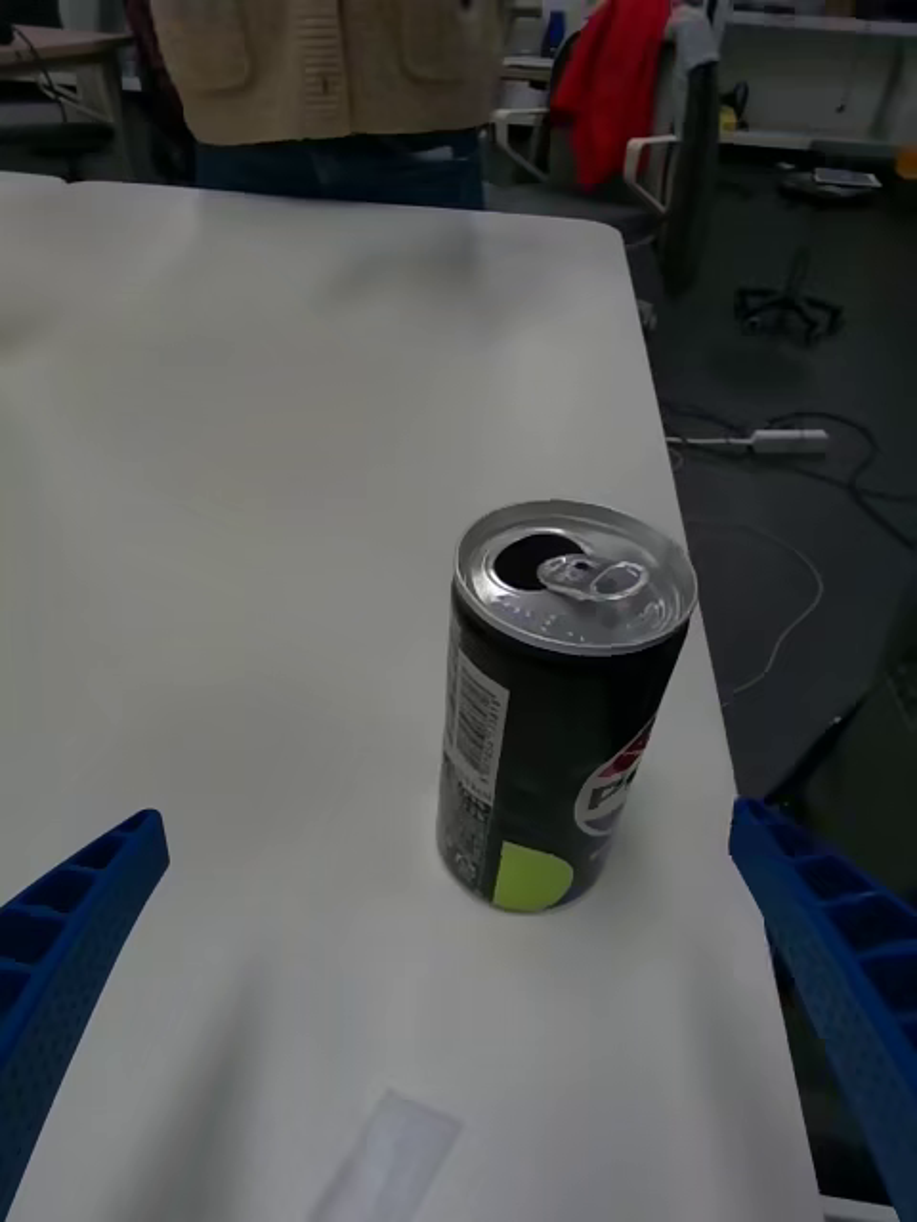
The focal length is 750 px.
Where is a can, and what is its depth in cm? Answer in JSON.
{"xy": [562, 652], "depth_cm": 14.5}
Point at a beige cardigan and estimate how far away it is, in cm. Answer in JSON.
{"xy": [228, 69], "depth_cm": 73.6}
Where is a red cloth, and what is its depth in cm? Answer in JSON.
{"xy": [610, 86], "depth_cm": 212.7}
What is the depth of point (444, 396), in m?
0.458
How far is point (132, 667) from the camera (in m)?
0.277
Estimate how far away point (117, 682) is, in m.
0.271
